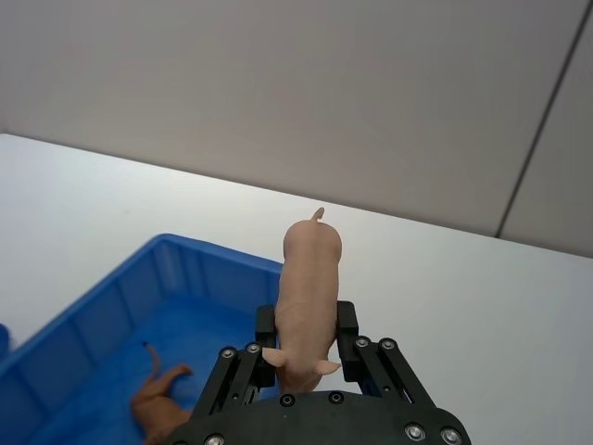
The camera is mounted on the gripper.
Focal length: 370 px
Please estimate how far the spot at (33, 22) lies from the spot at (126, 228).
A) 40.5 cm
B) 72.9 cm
A
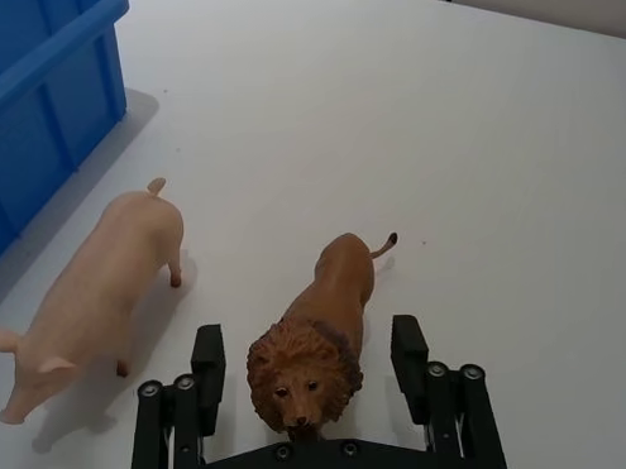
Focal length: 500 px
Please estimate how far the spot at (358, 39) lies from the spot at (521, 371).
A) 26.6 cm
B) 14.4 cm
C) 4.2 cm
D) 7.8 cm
A
